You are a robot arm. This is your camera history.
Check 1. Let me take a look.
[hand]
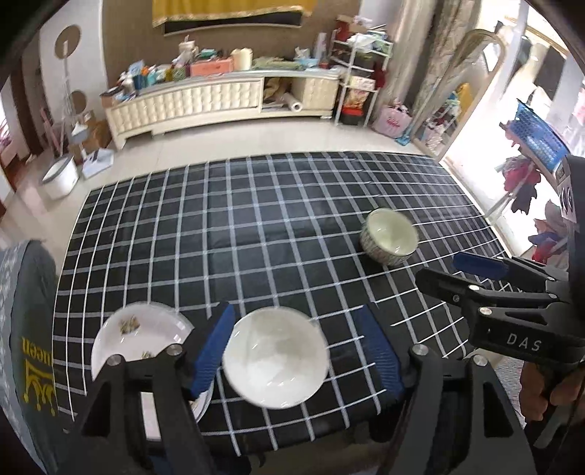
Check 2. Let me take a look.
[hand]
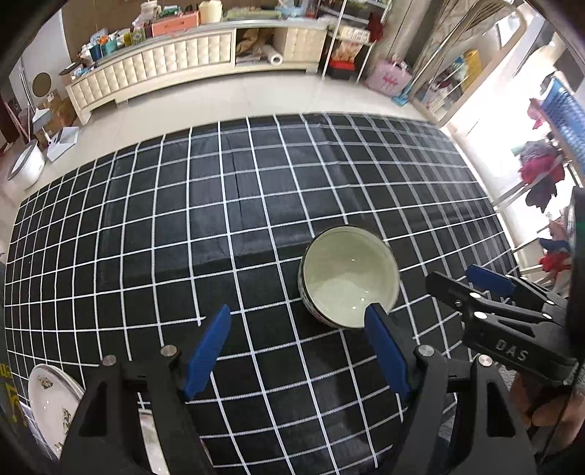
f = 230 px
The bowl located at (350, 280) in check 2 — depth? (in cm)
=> 22.9 cm.
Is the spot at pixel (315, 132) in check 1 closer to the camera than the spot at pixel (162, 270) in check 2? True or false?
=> False.
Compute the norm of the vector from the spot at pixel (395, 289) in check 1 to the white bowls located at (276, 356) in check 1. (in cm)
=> 23.5 cm.
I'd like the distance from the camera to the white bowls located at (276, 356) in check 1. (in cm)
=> 24.3 cm.
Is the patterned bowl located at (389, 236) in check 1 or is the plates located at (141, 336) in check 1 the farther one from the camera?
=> The patterned bowl.
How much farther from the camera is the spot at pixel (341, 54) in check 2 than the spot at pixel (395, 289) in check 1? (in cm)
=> 71.8 cm.
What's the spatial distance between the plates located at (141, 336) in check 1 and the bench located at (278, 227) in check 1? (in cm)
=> 29.4 cm.
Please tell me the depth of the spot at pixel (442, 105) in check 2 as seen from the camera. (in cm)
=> 149.3 cm.
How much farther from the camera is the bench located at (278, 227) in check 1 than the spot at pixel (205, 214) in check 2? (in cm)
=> 13.7 cm.
